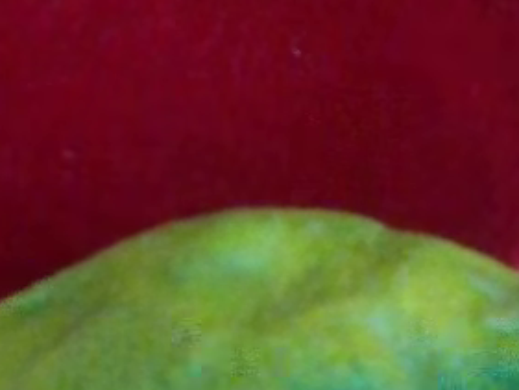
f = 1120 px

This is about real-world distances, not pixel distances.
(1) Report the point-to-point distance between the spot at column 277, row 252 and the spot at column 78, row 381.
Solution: 20 millimetres
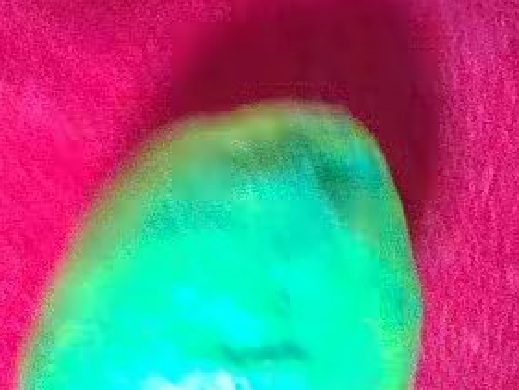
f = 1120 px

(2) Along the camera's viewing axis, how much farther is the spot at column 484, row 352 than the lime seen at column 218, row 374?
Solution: 67 millimetres
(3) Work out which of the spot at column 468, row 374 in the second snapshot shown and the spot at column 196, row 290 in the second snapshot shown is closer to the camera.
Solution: the spot at column 196, row 290 in the second snapshot shown
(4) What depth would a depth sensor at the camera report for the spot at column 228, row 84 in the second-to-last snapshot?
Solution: 110 millimetres
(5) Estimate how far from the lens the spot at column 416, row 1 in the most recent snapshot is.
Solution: 205 millimetres
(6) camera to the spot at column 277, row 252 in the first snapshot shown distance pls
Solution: 96 millimetres
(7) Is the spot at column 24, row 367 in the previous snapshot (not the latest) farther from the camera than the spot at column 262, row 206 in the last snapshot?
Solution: no
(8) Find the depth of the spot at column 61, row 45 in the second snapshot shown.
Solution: 201 millimetres
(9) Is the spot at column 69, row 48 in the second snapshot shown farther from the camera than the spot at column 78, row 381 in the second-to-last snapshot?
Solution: yes
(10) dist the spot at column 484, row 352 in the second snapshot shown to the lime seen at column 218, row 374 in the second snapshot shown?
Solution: 84 millimetres
